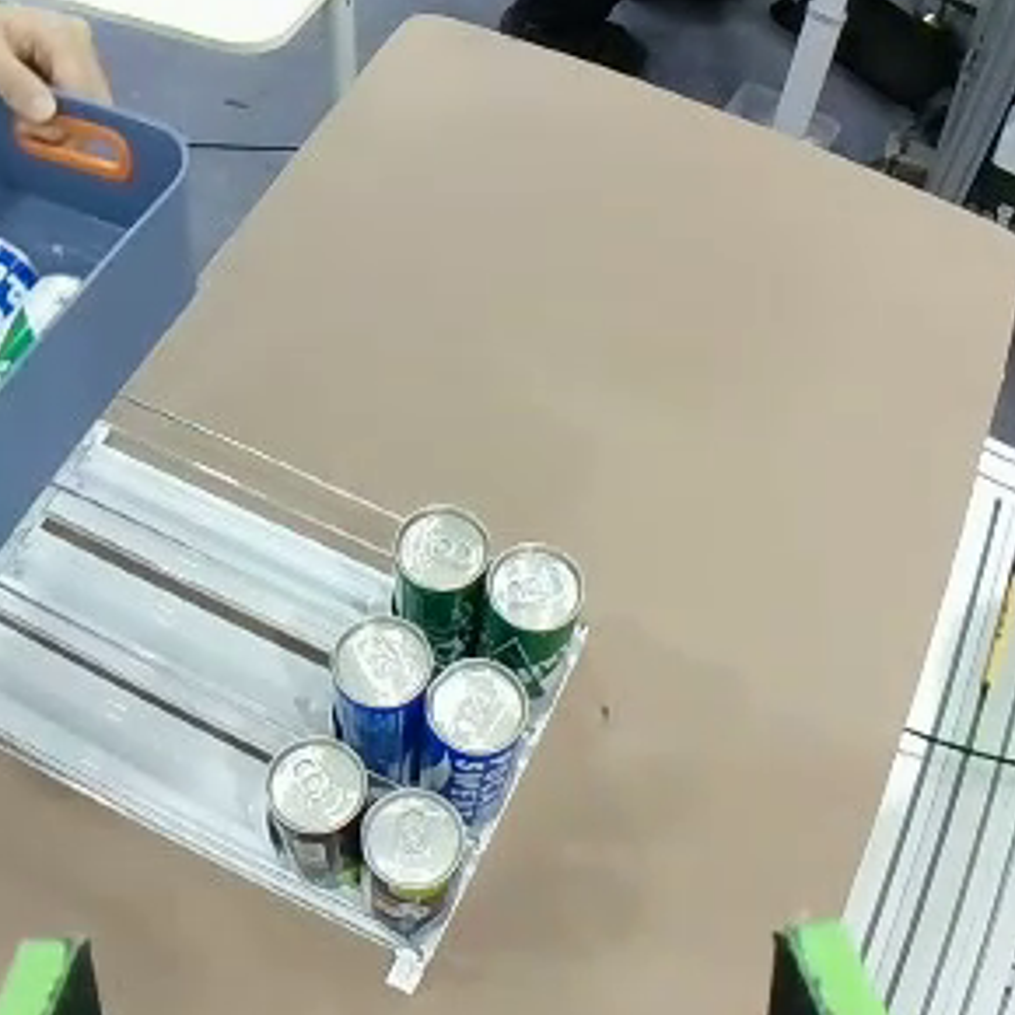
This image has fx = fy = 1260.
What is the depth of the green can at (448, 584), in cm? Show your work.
Real size ≈ 4.6 cm
Edge pixels: (397, 584), (484, 584)
Size in pixels = 484 - 397 = 87 px
Depth = focal length · real size / size in pixels = 1260 · 4.6 / 87 = 66.6 cm
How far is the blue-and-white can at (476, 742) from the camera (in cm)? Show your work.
Real size ≈ 4.7 cm
Edge pixels: (424, 738), (518, 747)
Size in pixels = √((518 - 424)² + (747 - 738)²) = 94 px
Depth = focal length · real size / size in pixels = 1260 · 4.7 / 94 = 63.0 cm
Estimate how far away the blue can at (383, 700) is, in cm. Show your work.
Real size ≈ 4.4 cm
Edge pixels: (334, 700), (421, 700)
Size in pixels = 421 - 334 = 87 px
Depth = focal length · real size / size in pixels = 1260 · 4.4 / 87 = 63.7 cm
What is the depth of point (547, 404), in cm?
88.8
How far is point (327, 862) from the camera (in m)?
0.665
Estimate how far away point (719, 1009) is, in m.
0.697
